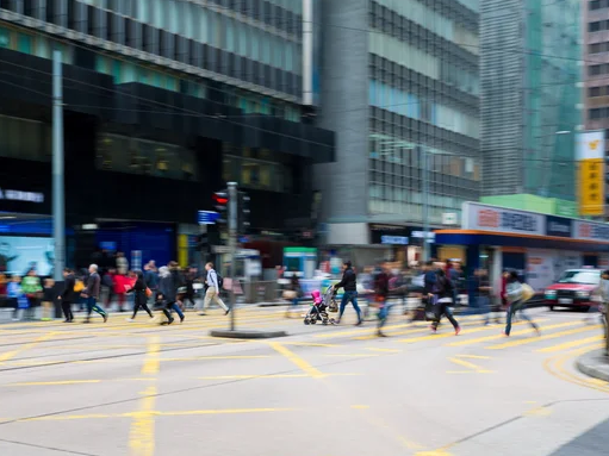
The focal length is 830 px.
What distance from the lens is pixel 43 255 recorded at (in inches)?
1257

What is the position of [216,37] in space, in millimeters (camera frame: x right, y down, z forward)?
(-4282, -9255, 40452)

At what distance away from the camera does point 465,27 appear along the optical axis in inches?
2513

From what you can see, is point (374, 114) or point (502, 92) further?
point (502, 92)

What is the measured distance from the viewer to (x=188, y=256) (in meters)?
39.8

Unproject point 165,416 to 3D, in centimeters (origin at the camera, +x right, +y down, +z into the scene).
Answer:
(-132, 179, 788)

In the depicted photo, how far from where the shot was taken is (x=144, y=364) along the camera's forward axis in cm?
1226

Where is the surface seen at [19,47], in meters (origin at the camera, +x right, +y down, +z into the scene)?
(-10.71, -6.81, 31.28)

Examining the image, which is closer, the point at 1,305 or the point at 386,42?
the point at 1,305

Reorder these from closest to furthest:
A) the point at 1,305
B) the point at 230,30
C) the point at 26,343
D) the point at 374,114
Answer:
the point at 26,343, the point at 1,305, the point at 230,30, the point at 374,114

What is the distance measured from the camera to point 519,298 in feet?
59.9

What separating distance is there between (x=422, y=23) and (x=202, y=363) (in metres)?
49.5

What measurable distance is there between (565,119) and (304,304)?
5482cm

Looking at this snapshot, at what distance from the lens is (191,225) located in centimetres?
3958

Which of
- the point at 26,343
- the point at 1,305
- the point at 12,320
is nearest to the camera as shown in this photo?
the point at 26,343

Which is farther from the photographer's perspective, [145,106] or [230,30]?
[230,30]

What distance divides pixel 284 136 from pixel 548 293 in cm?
1881

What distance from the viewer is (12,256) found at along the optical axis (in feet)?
101

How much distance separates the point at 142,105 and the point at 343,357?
77.8ft

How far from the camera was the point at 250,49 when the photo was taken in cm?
4287

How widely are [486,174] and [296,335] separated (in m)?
56.6

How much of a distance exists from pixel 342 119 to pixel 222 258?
1510 cm

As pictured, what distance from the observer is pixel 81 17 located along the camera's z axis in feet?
109
